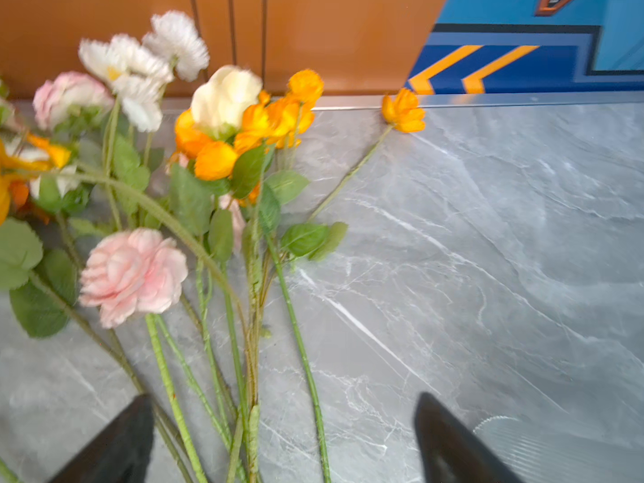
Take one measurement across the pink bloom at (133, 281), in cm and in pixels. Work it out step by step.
Actual size ≈ 6.0 cm
Opposite edges: (118, 232), (142, 311)
Size in pixels = √((142 - 118)² + (311 - 232)²) = 83 px
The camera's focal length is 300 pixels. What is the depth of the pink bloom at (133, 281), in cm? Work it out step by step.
Depth = focal length × actual size / size in pixels = 300 × 6.0 / 83 = 21.7 cm
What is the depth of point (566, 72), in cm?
45.0
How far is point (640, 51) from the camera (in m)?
0.432
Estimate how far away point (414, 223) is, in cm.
34.7
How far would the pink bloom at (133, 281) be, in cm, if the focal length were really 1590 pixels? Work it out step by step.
Depth = focal length × actual size / size in pixels = 1590 × 6.0 / 83 = 114.9 cm
